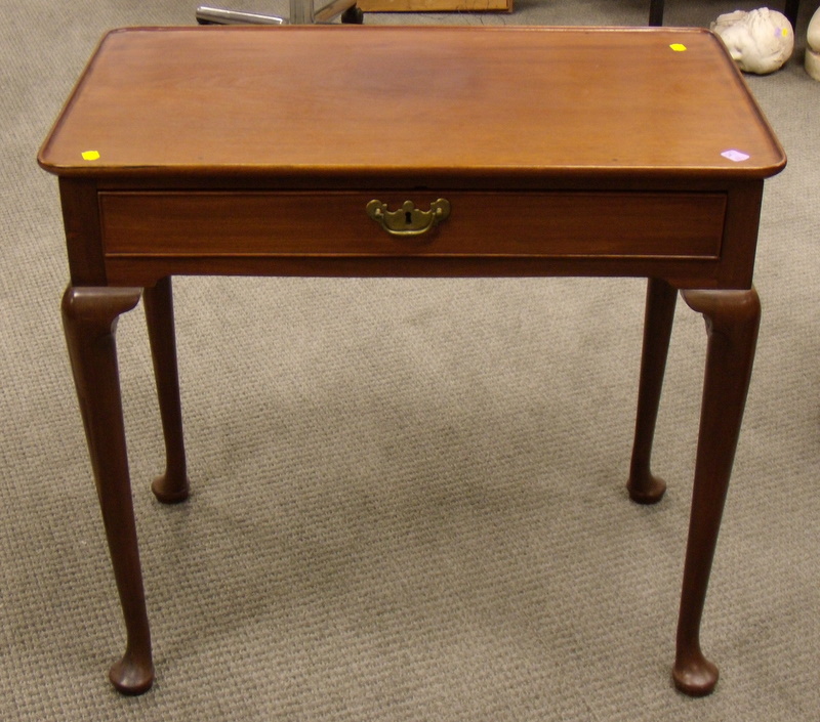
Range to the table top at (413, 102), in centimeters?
198.4 centimeters
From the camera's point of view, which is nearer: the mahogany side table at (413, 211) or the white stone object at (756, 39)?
The mahogany side table
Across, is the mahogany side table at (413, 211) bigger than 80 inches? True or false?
False
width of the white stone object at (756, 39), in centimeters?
18.2 centimeters
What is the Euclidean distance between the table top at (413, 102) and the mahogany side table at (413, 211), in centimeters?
17.4 centimeters
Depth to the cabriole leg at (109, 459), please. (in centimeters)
202.3 centimeters
